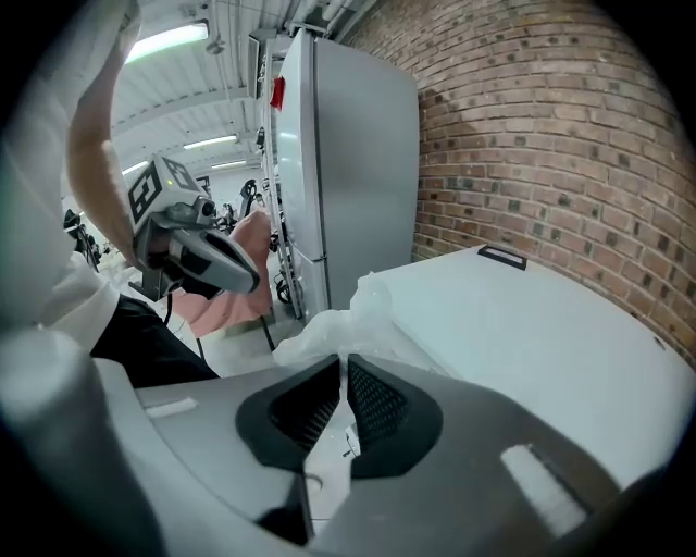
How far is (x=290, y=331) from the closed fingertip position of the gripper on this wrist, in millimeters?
1259

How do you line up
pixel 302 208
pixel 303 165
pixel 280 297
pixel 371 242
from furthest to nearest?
pixel 280 297 > pixel 371 242 > pixel 302 208 > pixel 303 165

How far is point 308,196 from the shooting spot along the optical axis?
0.487 meters

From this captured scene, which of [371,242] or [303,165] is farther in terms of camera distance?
[371,242]

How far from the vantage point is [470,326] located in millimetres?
200

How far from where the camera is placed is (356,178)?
0.538 meters

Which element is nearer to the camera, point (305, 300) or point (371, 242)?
point (371, 242)

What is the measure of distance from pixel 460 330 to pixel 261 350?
48.28 inches

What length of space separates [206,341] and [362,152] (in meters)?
1.661

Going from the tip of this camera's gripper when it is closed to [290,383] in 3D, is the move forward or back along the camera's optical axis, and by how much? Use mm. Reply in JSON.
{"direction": "back", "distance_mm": 38}

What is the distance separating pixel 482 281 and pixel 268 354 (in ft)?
4.019

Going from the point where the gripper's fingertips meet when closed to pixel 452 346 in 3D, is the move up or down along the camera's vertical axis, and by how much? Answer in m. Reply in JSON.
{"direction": "down", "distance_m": 0.038}

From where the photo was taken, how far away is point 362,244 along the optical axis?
66.5 centimetres

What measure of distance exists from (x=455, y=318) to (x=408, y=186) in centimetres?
65.6

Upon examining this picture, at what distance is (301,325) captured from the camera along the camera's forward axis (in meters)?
1.282

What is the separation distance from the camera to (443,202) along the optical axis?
66.3cm

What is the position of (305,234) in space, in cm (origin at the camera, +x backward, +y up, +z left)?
(-60.4, 15.3, 15.4)

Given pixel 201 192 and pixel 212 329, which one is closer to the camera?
pixel 201 192

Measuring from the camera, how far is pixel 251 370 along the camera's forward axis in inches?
34.86

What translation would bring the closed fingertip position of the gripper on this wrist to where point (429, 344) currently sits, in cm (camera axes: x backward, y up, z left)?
(-7.8, -3.5, -11.2)

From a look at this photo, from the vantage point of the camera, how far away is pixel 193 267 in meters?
0.134

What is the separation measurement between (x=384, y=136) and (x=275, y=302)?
1606 millimetres

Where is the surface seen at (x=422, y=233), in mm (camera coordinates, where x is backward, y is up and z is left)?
(-822, 222, -413)

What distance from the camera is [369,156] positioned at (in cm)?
52.3

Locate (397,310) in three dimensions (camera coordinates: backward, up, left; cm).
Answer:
(-24.3, -5.5, -8.0)

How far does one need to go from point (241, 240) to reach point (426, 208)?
3.007 feet

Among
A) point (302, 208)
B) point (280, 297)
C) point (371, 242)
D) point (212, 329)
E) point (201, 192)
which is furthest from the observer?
point (280, 297)
